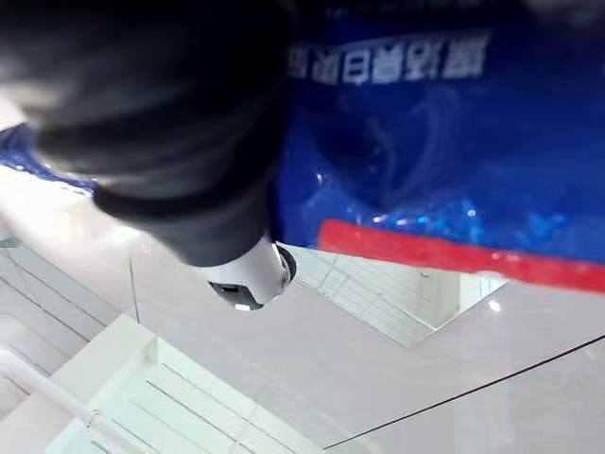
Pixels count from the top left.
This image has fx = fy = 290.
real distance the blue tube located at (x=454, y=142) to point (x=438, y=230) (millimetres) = 21
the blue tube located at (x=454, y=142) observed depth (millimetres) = 60
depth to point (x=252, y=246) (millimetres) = 84
